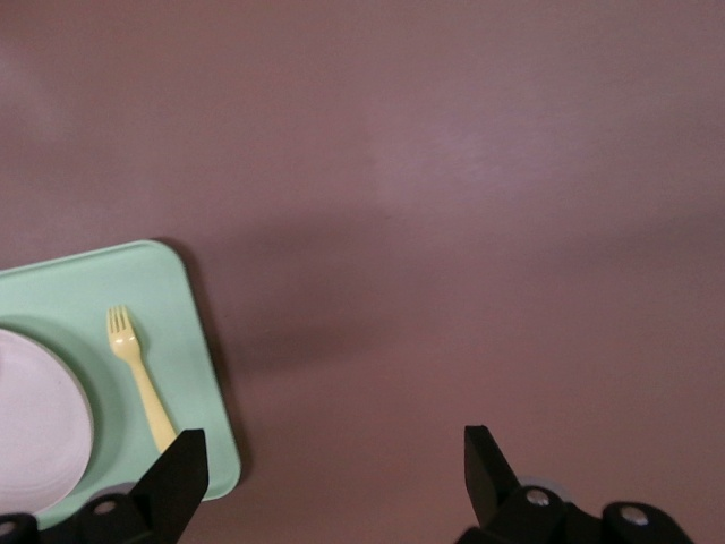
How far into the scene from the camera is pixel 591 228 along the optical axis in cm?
39.2

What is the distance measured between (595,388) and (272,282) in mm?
325

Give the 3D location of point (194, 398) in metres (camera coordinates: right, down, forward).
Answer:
(-0.168, 0.122, 0.427)

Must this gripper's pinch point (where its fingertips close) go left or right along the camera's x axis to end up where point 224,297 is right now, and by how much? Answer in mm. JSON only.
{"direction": "left", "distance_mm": 121}

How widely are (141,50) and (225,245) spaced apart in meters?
0.181

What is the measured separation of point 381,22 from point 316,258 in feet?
0.688

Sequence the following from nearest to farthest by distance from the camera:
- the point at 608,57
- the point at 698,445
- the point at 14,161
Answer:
the point at 608,57 < the point at 14,161 < the point at 698,445

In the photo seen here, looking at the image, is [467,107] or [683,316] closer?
[467,107]

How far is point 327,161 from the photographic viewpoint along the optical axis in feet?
1.272

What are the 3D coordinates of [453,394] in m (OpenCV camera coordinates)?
(0.086, 0.117, 0.425)

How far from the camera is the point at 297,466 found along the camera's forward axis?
44.3cm

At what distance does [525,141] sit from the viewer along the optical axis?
1.247ft

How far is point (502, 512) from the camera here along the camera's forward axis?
100mm

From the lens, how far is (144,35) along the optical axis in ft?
1.222

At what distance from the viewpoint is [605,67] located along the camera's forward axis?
1.205 ft

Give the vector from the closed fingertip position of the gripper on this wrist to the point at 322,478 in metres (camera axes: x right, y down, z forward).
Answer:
(-0.033, 0.149, 0.281)

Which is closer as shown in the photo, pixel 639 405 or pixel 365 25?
pixel 365 25

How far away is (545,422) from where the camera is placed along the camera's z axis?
0.427m

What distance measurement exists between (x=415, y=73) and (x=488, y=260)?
0.576 feet

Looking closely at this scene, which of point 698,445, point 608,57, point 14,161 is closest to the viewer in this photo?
point 608,57

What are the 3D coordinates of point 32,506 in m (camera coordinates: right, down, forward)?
(-0.342, 0.238, 0.447)

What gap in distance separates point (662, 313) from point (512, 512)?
39.1cm

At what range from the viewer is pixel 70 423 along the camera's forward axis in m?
0.433

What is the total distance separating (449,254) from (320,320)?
0.442 feet

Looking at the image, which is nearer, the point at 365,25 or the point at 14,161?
the point at 365,25

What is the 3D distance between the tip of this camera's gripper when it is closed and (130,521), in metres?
0.079

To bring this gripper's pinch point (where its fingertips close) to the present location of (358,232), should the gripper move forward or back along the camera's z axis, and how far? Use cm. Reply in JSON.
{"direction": "forward", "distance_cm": 23.5}
